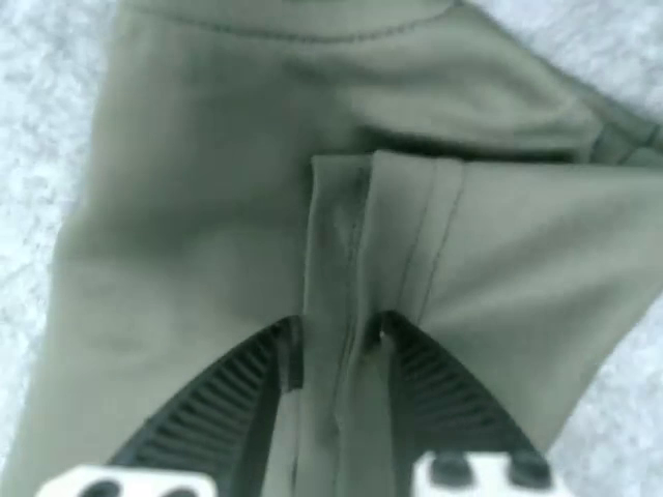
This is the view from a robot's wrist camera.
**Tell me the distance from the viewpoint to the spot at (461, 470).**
3.1 in

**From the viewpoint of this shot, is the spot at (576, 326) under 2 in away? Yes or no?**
no

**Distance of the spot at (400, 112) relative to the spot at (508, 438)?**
3.1 in

